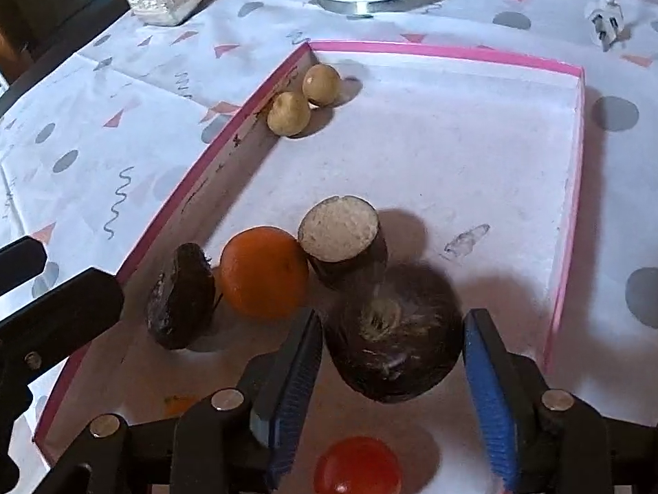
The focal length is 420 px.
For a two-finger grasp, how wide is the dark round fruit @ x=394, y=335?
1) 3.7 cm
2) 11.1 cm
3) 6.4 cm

1) 3.7 cm

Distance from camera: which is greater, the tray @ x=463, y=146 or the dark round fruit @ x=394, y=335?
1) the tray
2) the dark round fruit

1) the tray

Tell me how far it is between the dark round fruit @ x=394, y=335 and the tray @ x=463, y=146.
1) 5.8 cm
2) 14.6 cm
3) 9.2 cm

2) 14.6 cm

